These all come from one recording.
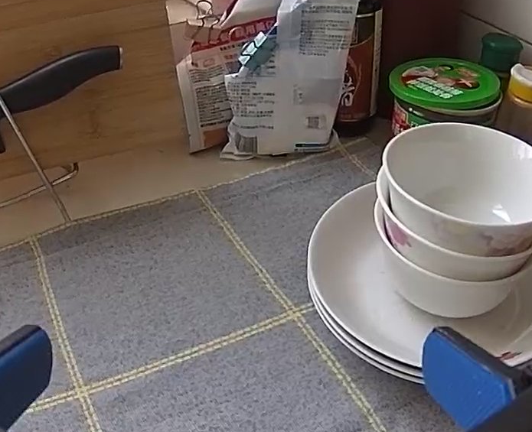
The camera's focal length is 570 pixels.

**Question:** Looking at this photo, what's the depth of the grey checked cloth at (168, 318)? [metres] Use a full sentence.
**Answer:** Relative to the camera, the grey checked cloth at (168, 318) sits at a depth of 0.380 m.

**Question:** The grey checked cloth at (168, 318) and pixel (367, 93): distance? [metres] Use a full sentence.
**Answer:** The distance of the grey checked cloth at (168, 318) from pixel (367, 93) is about 0.292 m.

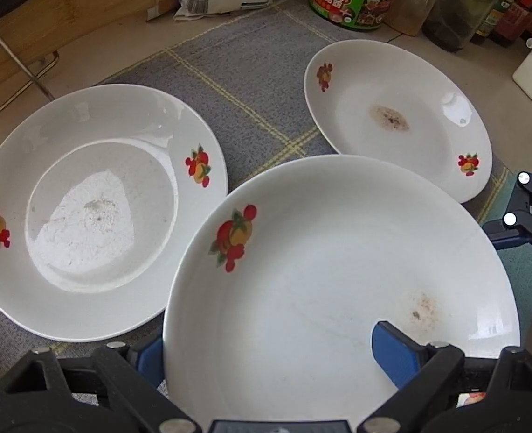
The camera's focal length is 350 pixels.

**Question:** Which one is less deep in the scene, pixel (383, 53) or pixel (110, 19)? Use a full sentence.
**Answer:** In the depth comparison of pixel (383, 53) and pixel (110, 19), the closer one is pixel (110, 19).

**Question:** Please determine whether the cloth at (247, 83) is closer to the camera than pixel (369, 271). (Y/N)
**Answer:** N

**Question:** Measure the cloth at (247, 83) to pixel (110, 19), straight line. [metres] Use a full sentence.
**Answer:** The real-world distance between the cloth at (247, 83) and pixel (110, 19) is approximately 0.133 m.

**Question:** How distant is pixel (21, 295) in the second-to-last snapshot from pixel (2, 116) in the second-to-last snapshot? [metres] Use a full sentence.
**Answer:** Between pixel (2, 116) in the second-to-last snapshot and pixel (21, 295) in the second-to-last snapshot, the distance is 0.137 m.

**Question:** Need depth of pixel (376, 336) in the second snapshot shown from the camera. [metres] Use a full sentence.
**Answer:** Looking through the camera, pixel (376, 336) in the second snapshot shown is about 0.138 m away.

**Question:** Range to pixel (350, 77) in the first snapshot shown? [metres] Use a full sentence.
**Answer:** Pixel (350, 77) in the first snapshot shown sits 0.520 m from the camera.

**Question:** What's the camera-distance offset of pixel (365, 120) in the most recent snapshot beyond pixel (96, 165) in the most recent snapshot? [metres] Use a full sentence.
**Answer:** Pixel (365, 120) in the most recent snapshot is more remote from the camera than pixel (96, 165) in the most recent snapshot by 0.061 m.

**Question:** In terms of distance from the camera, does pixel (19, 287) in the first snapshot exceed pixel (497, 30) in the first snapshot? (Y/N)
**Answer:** N

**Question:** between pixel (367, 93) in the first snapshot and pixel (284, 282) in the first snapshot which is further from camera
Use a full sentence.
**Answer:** As for pixel (367, 93) in the first snapshot and pixel (284, 282) in the first snapshot, the farther away is pixel (367, 93) in the first snapshot.

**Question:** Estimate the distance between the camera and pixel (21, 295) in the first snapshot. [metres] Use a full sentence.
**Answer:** From where the picture was taken, pixel (21, 295) in the first snapshot is about 0.394 m away.

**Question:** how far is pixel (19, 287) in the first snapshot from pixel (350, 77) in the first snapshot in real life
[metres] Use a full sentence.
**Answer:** A string stretched from pixel (350, 77) in the first snapshot to pixel (19, 287) in the first snapshot would measure 0.344 m.

